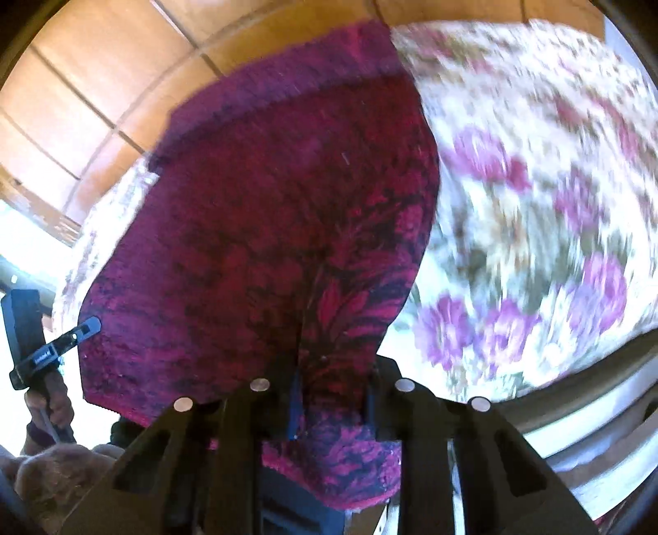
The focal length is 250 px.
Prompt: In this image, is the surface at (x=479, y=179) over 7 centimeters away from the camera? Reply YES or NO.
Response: YES

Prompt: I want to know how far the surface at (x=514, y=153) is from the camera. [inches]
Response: 6.3 inches

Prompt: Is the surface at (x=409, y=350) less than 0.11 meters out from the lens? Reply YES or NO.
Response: NO

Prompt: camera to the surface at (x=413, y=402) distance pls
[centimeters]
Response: 6.7 centimeters

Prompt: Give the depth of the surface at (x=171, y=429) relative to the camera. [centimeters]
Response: 5.3 centimeters

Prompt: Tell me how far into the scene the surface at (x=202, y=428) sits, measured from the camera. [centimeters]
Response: 6.2 centimeters

